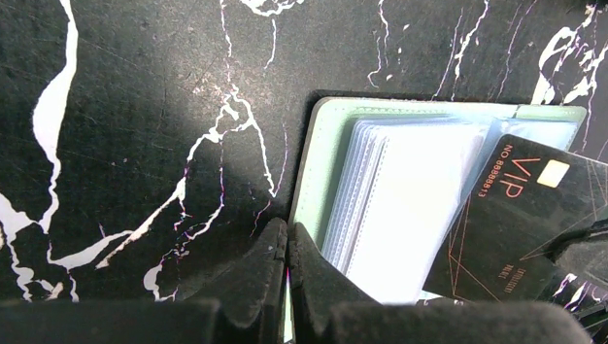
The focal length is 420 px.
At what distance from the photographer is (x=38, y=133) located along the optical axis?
98 millimetres

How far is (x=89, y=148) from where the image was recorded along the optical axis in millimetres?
105

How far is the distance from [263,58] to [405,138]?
55 mm

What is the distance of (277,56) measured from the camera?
120 mm

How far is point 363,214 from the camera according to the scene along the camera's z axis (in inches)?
5.86

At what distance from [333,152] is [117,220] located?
71mm

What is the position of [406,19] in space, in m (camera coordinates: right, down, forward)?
(0.033, -0.049, 0.137)

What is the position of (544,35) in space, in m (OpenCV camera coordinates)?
(0.099, -0.056, 0.176)

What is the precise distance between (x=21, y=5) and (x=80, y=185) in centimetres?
4.4

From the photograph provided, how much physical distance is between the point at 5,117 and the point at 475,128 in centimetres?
15.2

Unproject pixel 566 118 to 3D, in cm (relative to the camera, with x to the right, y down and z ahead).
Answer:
(13.2, -2.7, 21.3)

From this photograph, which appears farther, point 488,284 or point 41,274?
point 488,284

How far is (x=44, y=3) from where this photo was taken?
0.088m

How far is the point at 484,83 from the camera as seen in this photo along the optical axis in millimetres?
171

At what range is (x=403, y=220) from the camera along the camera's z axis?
0.531 feet

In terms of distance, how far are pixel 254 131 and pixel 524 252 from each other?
0.430 feet

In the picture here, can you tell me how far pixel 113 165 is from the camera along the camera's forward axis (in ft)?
0.362

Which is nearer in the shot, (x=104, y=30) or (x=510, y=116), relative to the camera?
(x=104, y=30)

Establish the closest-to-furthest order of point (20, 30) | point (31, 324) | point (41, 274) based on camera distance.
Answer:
point (31, 324) → point (20, 30) → point (41, 274)

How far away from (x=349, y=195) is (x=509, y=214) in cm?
7.7

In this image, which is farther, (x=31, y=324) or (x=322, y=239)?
(x=322, y=239)

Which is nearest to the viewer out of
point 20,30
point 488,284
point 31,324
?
point 31,324

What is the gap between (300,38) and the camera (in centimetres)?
12.1
